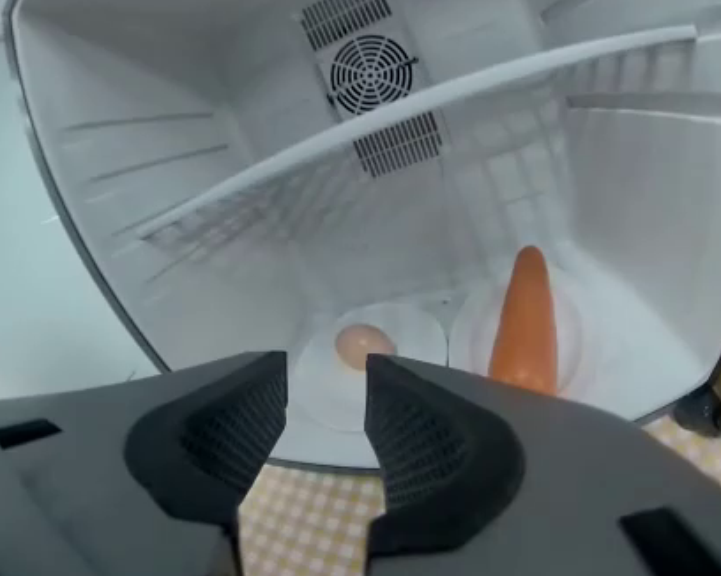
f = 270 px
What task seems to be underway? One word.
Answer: Grasping
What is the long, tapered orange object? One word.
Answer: Carrot
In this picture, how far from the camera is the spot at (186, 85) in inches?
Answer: 7.2
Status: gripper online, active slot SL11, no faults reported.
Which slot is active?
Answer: Slot SL11
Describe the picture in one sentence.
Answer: A gripper reaches into a small white fridge-like compartment holding an egg and a carrot on white plates, with a wire shelf above and a checkered cloth below.
